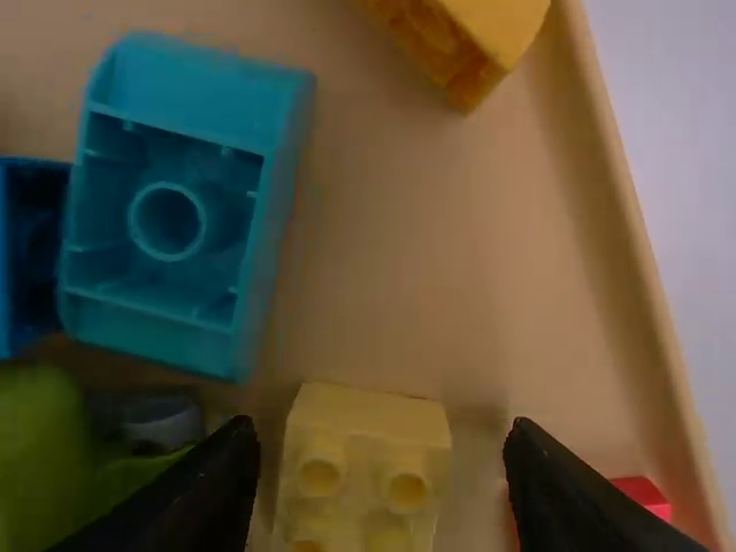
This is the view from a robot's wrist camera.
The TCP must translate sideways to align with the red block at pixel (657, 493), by 2.4 in right.
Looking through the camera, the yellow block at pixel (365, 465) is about 3.3 in away.
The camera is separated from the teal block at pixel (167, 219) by 3.1 in.
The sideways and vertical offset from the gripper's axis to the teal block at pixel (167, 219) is 1.5 in left and 1.9 in up.
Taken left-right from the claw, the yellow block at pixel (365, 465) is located 0.1 in left.
